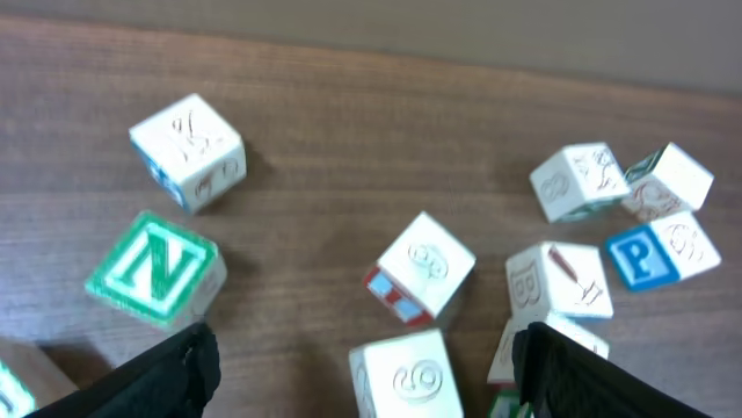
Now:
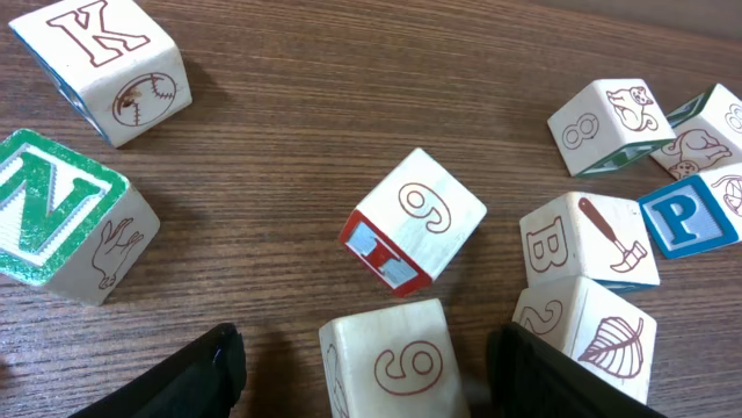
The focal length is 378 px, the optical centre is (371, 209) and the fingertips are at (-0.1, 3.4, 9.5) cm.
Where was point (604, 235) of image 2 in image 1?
[568, 277]
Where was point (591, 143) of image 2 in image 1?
[563, 198]
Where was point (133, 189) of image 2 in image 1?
[219, 254]
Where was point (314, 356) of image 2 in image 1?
[345, 372]
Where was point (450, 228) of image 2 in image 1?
[447, 275]
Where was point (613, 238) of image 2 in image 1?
[576, 280]
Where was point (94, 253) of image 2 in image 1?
[194, 301]
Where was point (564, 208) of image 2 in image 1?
[537, 256]
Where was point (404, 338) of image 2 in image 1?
[413, 359]
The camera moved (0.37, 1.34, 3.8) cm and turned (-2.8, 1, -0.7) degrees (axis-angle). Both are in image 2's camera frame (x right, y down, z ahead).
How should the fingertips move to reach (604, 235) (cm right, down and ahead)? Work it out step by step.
Match in image 1: (568, 277)
Lens distortion: small
Without the rotation = (568, 277) rotated by (2.8, -1, 0.7) degrees = (558, 260)
Parallax in x = 558 - 604 = -46 px
Pixels from centre = 558 - 371 = 187 px
Depth = (focal length * move right - pixels from centre * move ahead) / parallax = (378 * 0.37 - 187 * 3.8) / (-46) = (139.86 - 710.6) / (-46) = -570.74 / (-46) = 12.4 cm
Right of the camera ~ 7.8 cm
Down from the camera ~ 0.8 cm
Offset = (right, down, depth) - fingertips = (7.8, 0.8, 12.4) - (-0.1, 3.4, 9.5) = (7.9, -2.6, 2.9) cm
Between the fingers? no
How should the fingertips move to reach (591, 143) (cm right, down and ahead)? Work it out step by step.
Match in image 1: (563, 198)
Lens distortion: small
Without the rotation = (563, 198) rotated by (2.8, -1, 0.7) degrees = (555, 182)
Parallax in y = 182 - 143 = 39 px
Pixels from centre = 182 - 209 = -27 px
Depth = (focal length * move down - pixels from centre * move ahead) / parallax = (378 * 1.34 - (-27) * 3.8) / 39 = (506.52 - (-102.6)) / 39 = 609.12 / 39 = 15.6 cm
Right of the camera = (x - centre x) * depth / focal length = (591 - 371) * 15.6 / 378 = 9.1 cm
Down from the camera = (y - centre y) * depth / focal length = (143 - 209) * 15.6 / 378 = -2.7 cm
Offset = (right, down, depth) - fingertips = (9.1, -2.7, 15.6) - (-0.1, 3.4, 9.5) = (9.2, -6.1, 6.1) cm
Between the fingers? no
